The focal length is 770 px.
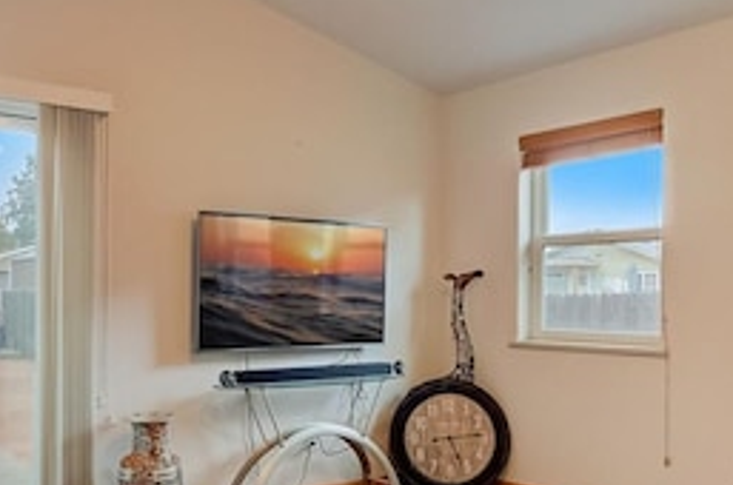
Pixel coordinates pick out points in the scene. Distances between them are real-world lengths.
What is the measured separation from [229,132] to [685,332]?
2.48 meters

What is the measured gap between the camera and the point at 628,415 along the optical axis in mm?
3920

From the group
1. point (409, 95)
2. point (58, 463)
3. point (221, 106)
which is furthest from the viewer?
point (409, 95)

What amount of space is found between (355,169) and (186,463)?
6.32 ft

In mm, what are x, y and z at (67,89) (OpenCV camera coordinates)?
(-1331, -662, 3426)

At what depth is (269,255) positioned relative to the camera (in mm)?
4045

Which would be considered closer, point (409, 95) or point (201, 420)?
point (201, 420)

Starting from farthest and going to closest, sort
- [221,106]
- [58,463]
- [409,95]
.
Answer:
1. [409,95]
2. [221,106]
3. [58,463]

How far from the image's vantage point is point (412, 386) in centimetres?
481

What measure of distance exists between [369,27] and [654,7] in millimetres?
1442

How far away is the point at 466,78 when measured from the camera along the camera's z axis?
473 cm

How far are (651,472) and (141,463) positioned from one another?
246 centimetres

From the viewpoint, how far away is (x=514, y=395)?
448cm

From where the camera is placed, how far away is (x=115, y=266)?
3.61 metres

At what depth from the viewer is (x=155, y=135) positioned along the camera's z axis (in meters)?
3.79

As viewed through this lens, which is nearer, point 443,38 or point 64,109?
point 64,109

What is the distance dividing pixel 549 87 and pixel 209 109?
187 centimetres

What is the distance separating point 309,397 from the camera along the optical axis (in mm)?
4281

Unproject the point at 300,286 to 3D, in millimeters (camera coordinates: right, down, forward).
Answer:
(-364, 251, 4154)

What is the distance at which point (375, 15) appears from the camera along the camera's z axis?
4.15 m

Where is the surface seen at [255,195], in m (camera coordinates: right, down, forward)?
(-0.60, -0.24, 4.13)

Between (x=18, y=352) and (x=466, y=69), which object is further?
(x=466, y=69)

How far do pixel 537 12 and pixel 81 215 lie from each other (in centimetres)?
235
